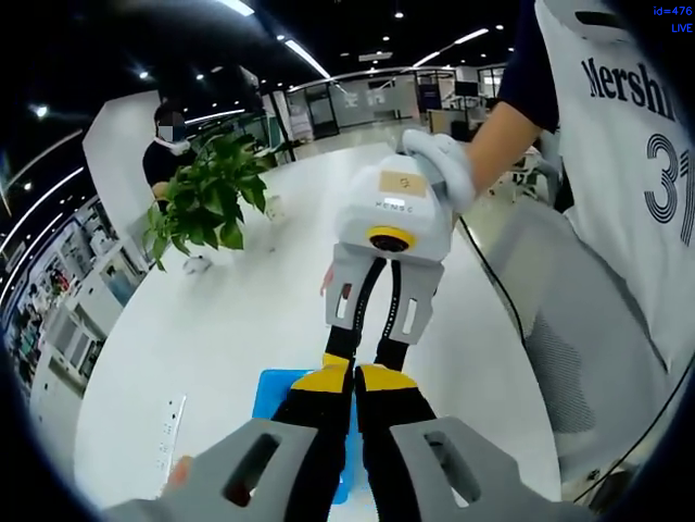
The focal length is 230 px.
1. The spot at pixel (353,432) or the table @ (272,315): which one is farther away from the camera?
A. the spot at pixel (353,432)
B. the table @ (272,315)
B. the table @ (272,315)
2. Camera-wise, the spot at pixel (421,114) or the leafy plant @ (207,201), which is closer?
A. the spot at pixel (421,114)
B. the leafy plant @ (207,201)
B. the leafy plant @ (207,201)
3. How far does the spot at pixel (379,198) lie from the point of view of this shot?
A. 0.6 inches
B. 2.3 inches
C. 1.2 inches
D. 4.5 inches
D. 4.5 inches
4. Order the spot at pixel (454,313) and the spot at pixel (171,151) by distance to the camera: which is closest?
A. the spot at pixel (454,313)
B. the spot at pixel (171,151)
A. the spot at pixel (454,313)
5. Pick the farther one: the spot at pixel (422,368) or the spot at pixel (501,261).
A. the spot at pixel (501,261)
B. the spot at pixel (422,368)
A. the spot at pixel (501,261)
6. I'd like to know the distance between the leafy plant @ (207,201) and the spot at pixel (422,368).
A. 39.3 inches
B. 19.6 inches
B. 19.6 inches
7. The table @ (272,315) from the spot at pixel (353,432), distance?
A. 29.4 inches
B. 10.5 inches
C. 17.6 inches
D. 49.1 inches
B. 10.5 inches
